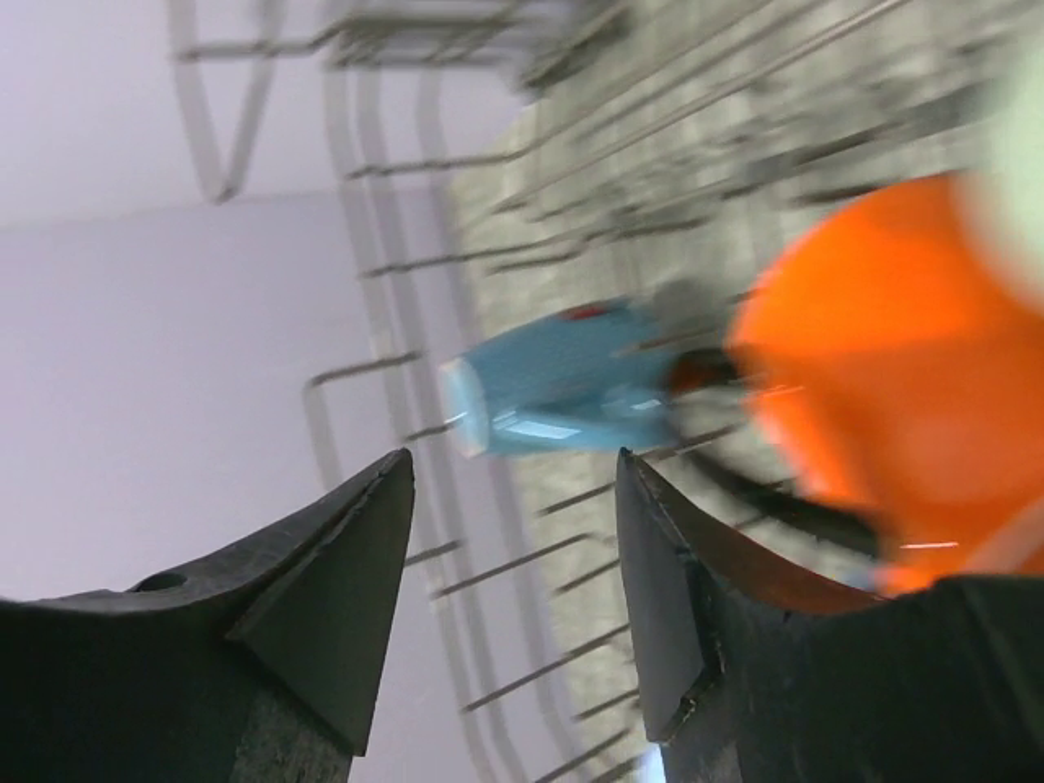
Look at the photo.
how long is the blue mug at (563, 382) actually, not in the image
No need to be exact. Reply in plain English. Around 12 cm, longest side.
What's the distance to the blue mug at (563, 382) from the camera position? No need to be exact. Reply in plain English. It's 32 cm away.
